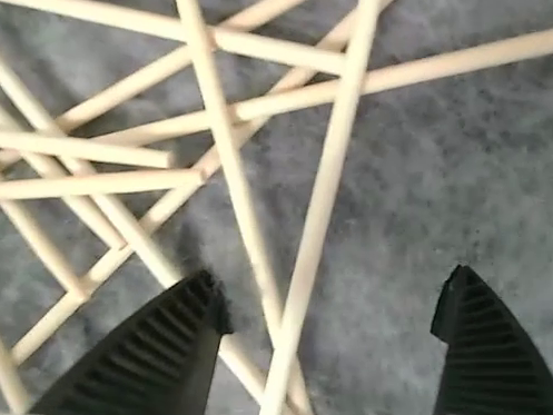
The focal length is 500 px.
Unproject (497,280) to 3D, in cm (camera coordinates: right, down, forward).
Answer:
(6.0, 2.0, 13.6)

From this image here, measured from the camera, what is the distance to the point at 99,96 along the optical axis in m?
0.155

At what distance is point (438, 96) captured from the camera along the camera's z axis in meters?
0.135

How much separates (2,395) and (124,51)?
0.399ft

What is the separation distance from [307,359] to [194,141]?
0.240 ft

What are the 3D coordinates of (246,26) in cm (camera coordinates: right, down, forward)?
(-0.9, -5.2, 14.3)

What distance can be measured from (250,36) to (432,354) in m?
0.102

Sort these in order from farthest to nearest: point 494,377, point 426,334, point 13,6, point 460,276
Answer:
point 13,6
point 426,334
point 460,276
point 494,377

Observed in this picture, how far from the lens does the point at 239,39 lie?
139 millimetres

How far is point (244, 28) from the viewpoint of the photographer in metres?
0.144

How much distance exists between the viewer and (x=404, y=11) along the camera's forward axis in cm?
13.6

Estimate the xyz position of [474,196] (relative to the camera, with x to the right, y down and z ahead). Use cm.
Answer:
(5.3, -0.3, 13.5)

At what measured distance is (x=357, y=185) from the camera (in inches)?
5.58

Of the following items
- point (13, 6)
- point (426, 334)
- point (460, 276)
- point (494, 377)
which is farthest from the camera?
point (13, 6)

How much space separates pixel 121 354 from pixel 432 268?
8.5 cm

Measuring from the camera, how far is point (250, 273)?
15.0cm

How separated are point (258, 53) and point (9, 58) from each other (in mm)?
86

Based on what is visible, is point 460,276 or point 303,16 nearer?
point 460,276

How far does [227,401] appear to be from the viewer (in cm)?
15.4

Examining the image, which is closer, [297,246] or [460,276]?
[460,276]

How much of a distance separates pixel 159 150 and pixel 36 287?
63 millimetres

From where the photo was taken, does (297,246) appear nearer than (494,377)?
No

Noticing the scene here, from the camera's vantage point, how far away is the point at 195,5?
136 mm
